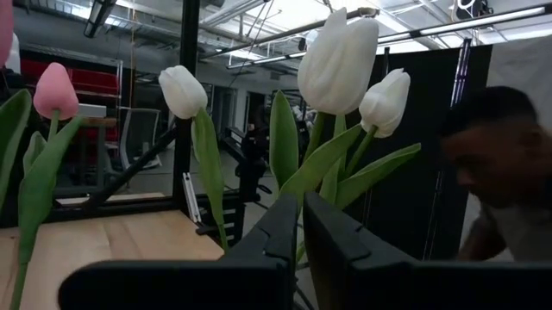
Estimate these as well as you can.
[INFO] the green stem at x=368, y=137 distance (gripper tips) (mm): 108
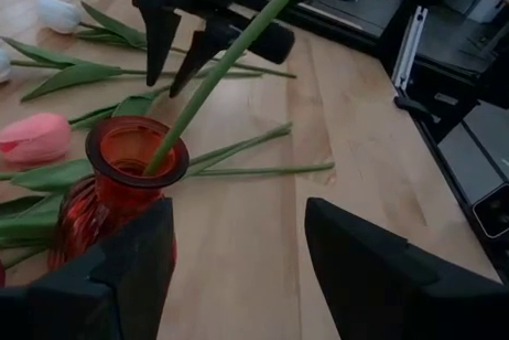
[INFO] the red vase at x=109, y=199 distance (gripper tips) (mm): 54
